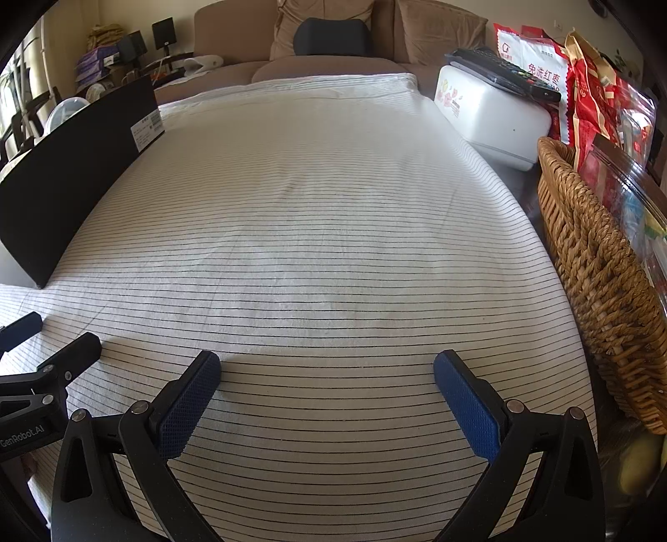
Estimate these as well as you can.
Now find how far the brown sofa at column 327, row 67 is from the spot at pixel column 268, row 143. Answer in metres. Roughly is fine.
0.82 m.
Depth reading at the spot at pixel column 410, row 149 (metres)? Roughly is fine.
0.24 m.
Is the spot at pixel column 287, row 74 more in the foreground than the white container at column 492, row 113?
Nope.
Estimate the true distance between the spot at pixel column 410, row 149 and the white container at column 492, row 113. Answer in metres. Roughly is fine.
0.11 m.
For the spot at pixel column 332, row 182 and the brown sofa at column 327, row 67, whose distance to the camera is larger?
The brown sofa at column 327, row 67.
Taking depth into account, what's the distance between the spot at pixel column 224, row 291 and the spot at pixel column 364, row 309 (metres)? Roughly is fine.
0.08 m.
